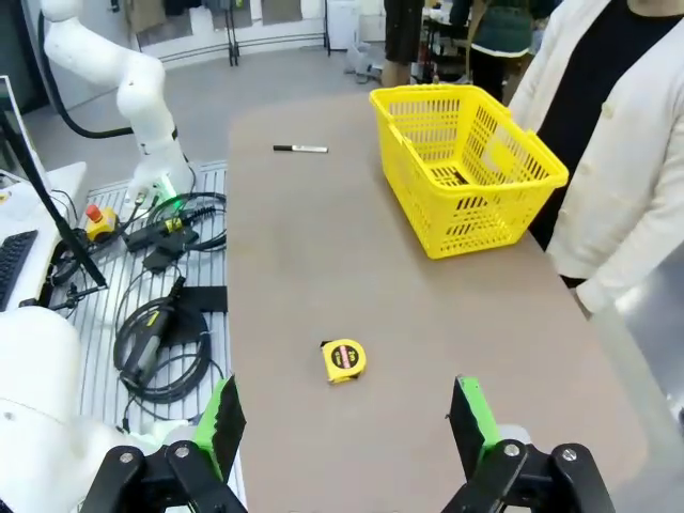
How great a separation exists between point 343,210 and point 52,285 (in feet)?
2.57

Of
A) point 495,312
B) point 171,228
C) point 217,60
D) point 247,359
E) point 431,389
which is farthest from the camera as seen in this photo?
point 217,60

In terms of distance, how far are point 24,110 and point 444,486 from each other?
18.265 feet

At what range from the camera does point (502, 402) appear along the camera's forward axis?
1.649 feet

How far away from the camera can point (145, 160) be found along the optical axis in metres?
0.94

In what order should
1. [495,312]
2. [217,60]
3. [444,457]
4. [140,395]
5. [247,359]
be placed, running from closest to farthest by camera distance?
[444,457], [247,359], [495,312], [140,395], [217,60]

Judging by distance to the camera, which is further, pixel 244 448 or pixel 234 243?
pixel 234 243

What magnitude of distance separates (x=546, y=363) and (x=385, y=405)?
0.27 m

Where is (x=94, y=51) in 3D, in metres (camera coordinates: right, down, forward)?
(-0.556, -0.481, 0.653)

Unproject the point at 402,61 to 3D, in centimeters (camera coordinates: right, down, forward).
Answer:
(41.1, -138.0, 236.2)

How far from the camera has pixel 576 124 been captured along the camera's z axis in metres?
0.60

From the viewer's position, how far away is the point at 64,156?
2.78 m

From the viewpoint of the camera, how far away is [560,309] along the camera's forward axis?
1.971ft

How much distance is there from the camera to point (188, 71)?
3.74m

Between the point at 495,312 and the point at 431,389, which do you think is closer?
the point at 431,389

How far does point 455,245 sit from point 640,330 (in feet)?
5.54

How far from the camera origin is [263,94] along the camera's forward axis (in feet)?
10.42

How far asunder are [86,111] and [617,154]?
4.70 meters

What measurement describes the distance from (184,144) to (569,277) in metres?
2.69

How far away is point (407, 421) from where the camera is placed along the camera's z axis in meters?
0.49

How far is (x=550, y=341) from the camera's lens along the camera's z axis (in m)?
0.56

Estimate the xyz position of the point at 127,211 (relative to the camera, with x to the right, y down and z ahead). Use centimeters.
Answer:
(-59.4, -15.1, 96.1)

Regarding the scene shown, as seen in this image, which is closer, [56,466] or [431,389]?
[56,466]
